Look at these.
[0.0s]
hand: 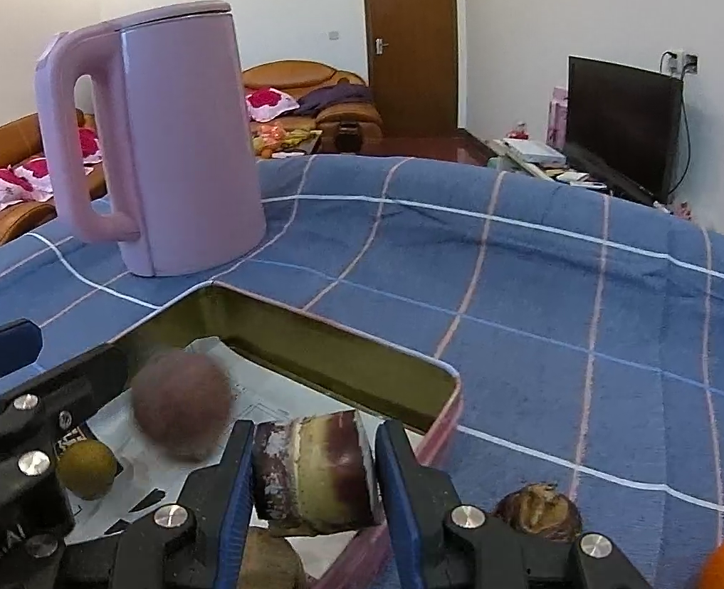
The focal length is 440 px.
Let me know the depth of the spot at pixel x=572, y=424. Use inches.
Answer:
Around 7.8 inches
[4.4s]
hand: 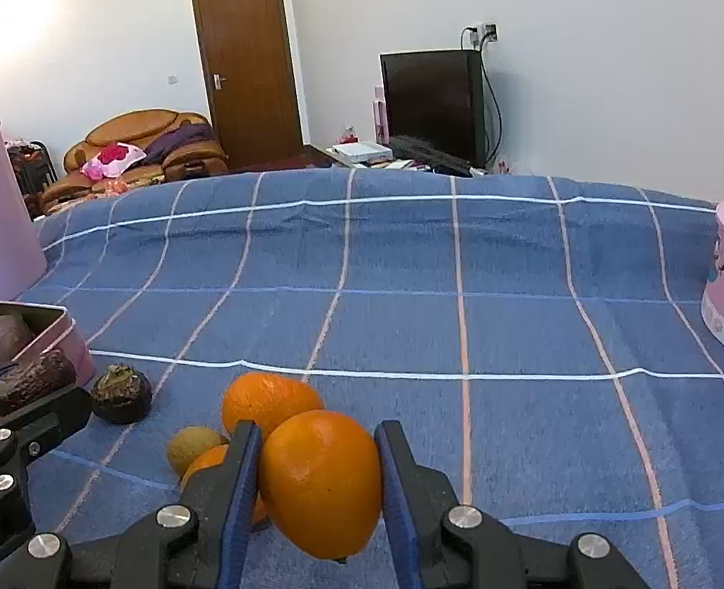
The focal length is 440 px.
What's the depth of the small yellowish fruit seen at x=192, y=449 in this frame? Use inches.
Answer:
Around 6.8 inches
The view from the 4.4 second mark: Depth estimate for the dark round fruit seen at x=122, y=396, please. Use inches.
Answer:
Around 8.2 inches
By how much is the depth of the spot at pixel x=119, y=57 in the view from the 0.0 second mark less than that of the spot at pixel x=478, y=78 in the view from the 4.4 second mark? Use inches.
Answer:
44.8 inches
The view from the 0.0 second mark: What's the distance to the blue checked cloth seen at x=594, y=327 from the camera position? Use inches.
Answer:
Around 10.2 inches
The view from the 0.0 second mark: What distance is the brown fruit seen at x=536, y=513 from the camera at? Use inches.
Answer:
Around 5.4 inches
